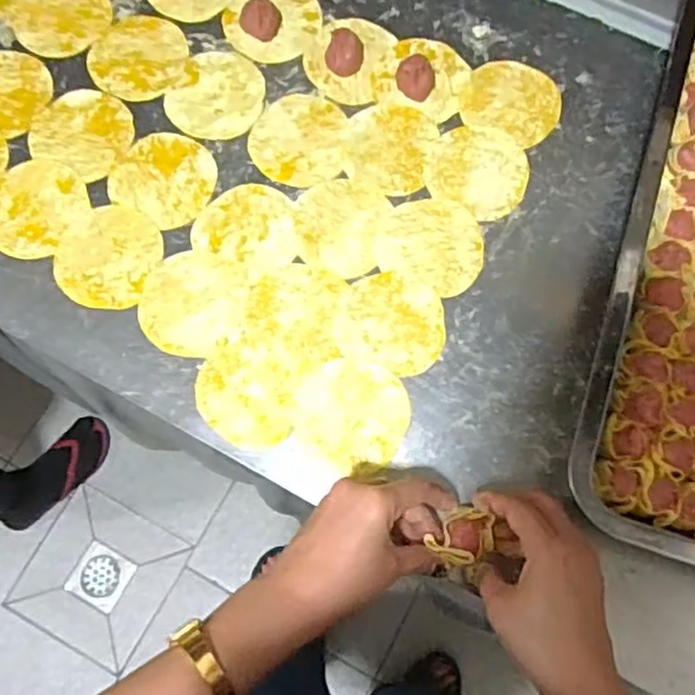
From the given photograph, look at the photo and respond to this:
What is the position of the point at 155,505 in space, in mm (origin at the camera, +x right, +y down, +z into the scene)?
(-352, 290, 1247)

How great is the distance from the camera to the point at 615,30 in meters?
0.595

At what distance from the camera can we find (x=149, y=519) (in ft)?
4.084

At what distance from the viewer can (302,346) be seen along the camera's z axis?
510 mm

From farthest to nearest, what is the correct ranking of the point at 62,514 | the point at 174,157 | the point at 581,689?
the point at 62,514, the point at 174,157, the point at 581,689

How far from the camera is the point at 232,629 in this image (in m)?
0.359

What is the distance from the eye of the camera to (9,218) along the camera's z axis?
1.755ft

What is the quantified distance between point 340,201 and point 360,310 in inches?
3.67

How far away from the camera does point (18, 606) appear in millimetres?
1210

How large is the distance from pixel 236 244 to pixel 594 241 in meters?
0.286

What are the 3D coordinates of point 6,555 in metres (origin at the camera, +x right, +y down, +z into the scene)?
(-0.620, 0.378, 1.236)

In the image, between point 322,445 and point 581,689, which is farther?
point 322,445

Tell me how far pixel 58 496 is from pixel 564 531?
1067 mm

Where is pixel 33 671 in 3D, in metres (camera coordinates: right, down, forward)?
(-0.539, 0.556, 1.165)

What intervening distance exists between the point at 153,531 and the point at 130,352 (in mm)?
826

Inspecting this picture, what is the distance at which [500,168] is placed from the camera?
555mm

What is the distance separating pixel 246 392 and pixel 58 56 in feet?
1.108

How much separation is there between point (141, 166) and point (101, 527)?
35.22 inches

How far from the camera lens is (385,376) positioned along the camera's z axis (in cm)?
50.4

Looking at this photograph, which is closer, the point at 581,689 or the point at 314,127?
the point at 581,689

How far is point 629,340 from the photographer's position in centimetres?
48.2

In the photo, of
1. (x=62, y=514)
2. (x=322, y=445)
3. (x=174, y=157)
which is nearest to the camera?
(x=322, y=445)
